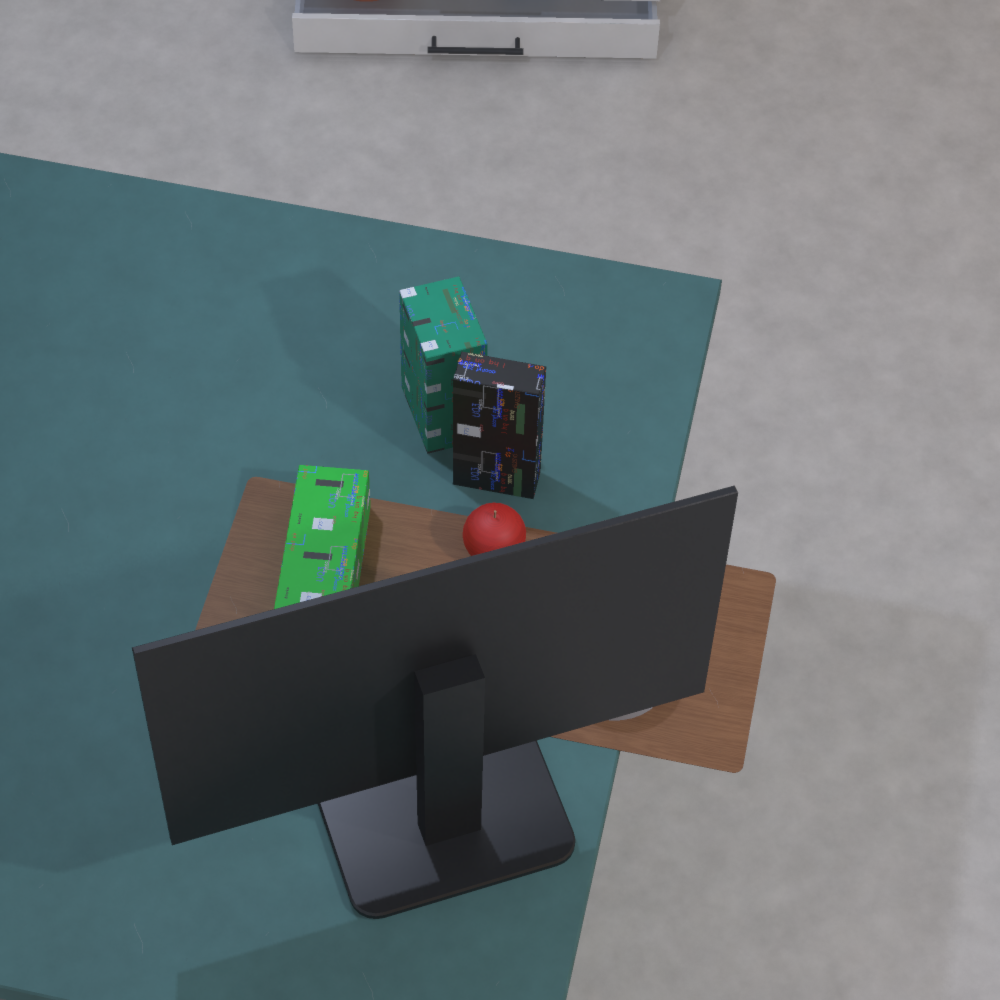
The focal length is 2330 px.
How far is the box at (435, 353) from where the picture was taken? No need to be exact. roughly 8 feet
Identify the one closer to the camera: the monitor at (437, 699) or point (416, 417). the monitor at (437, 699)
How far off is point (527, 745) from whoever took this picture? No need to be exact. roughly 7 feet
Where along the depth axis is point (537, 429), counting from the camera? No need to be exact. roughly 8 feet
Please report the distance between the lens and point (156, 569). No need to be exact. roughly 8 feet
